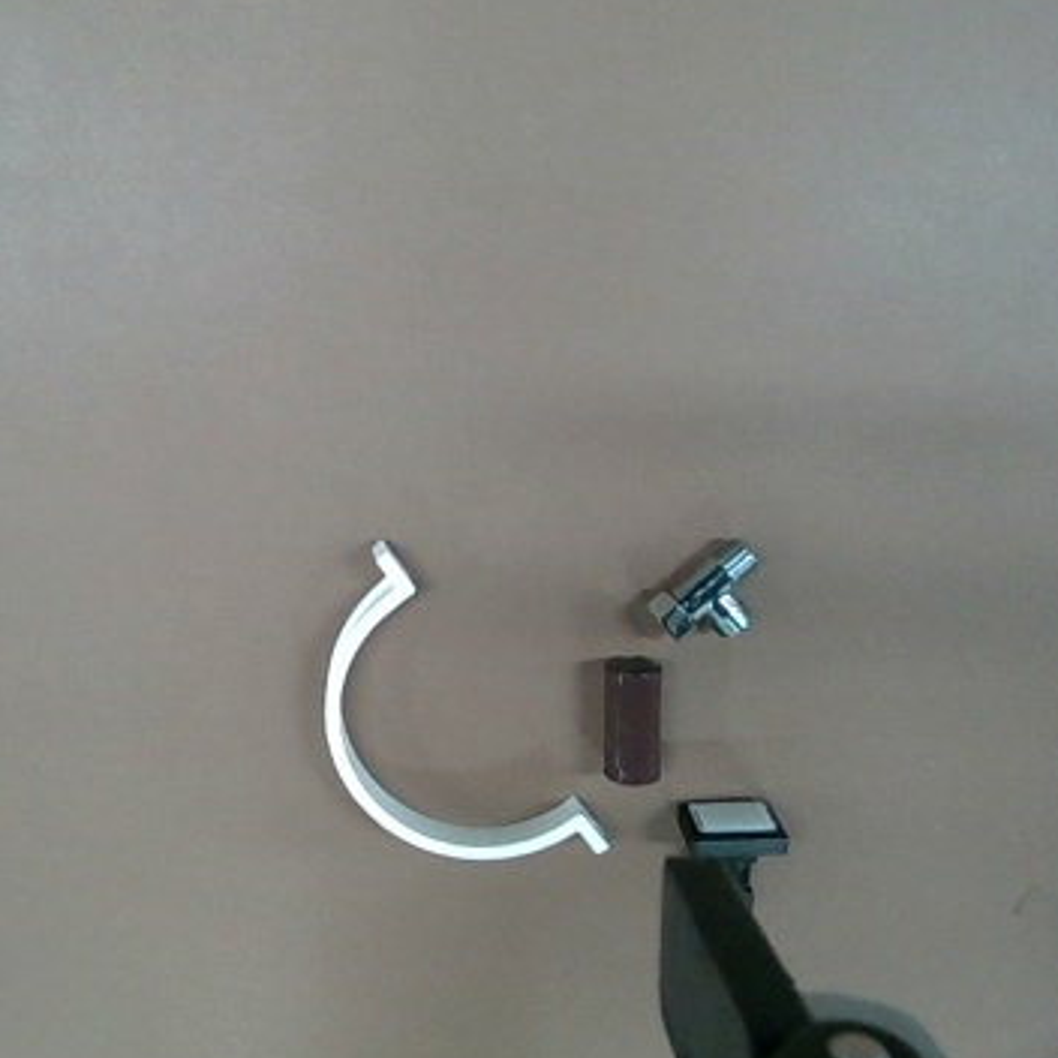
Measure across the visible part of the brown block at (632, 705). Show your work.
True size ≈ 6.7 cm
Edges: (632, 656), (632, 785)
Apparent size = 785 - 656 = 129 px
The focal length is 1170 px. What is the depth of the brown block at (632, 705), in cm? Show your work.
Distance = focal length × true size / apparent size = 1170 × 6.7 / 129 = 60.8 cm
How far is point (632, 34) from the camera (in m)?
0.562
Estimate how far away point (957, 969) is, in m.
0.649
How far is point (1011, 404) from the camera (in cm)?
59.7
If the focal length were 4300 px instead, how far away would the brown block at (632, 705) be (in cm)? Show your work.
Distance = focal length × true size / apparent size = 4300 × 6.7 / 129 = 223.3 cm
